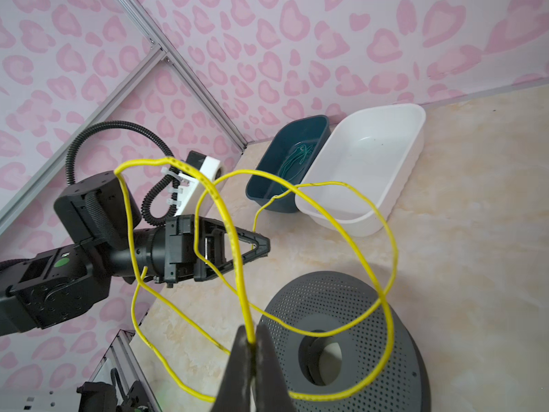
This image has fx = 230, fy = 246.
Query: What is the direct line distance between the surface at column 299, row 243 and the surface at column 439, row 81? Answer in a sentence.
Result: The distance separating the surface at column 299, row 243 and the surface at column 439, row 81 is roughly 0.401 meters.
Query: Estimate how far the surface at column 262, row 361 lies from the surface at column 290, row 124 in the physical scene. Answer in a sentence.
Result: In the real scene, the surface at column 290, row 124 and the surface at column 262, row 361 are separated by 0.614 meters, point to point.
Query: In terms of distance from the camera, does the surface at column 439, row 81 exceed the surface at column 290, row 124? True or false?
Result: false
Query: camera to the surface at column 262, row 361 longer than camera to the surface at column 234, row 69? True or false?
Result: false
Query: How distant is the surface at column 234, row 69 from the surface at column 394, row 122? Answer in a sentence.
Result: The estimated distance from the surface at column 234, row 69 to the surface at column 394, row 122 is 0.456 meters.
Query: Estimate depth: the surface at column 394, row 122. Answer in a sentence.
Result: The camera is separated from the surface at column 394, row 122 by 0.468 meters.
